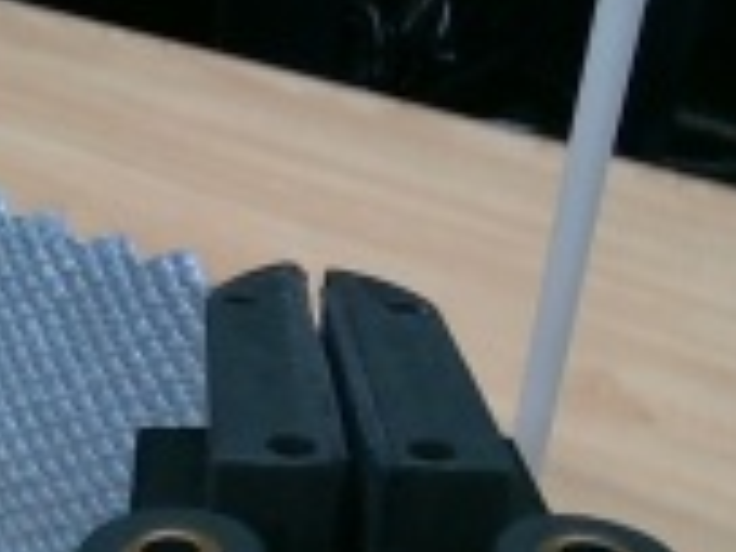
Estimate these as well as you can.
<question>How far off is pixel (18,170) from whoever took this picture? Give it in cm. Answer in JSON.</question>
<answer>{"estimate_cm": 47.7}</answer>
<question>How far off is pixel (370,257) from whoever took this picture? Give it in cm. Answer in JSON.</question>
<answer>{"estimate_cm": 43.7}</answer>
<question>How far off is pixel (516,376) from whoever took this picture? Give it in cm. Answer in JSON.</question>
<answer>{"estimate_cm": 37.9}</answer>
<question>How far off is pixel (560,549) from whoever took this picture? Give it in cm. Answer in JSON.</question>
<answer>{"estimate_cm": 7.4}</answer>
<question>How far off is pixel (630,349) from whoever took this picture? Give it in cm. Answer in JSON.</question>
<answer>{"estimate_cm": 39.9}</answer>
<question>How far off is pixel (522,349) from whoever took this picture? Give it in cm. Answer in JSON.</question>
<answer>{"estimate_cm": 39.3}</answer>
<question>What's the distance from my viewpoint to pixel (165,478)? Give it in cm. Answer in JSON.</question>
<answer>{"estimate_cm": 8.4}</answer>
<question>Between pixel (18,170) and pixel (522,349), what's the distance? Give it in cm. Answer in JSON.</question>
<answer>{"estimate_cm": 22.2}</answer>
